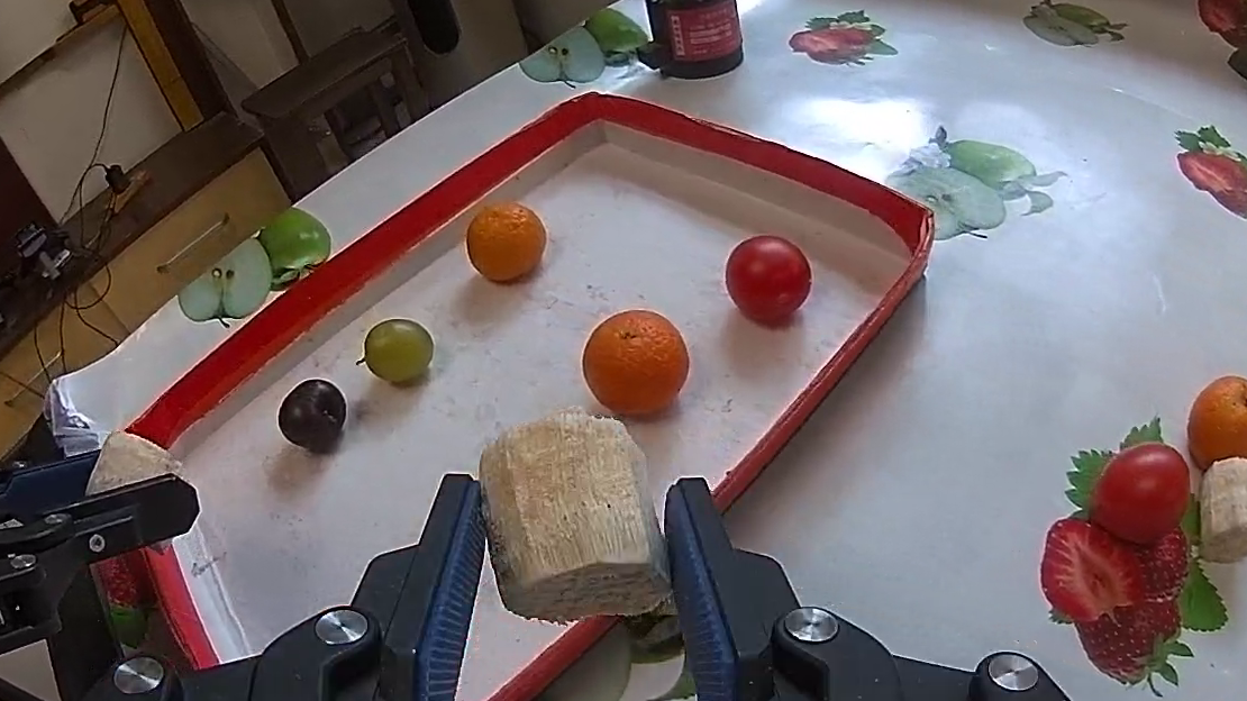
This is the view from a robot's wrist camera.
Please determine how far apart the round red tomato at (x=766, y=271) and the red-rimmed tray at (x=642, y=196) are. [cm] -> 10.5 centimeters
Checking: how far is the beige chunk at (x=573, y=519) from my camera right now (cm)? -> 10.5 centimeters
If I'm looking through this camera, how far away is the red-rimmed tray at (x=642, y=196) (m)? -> 0.333 meters
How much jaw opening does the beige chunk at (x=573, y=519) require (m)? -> 0.027 meters
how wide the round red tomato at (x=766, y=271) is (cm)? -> 3.2 centimeters
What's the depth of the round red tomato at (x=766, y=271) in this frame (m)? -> 0.244 meters
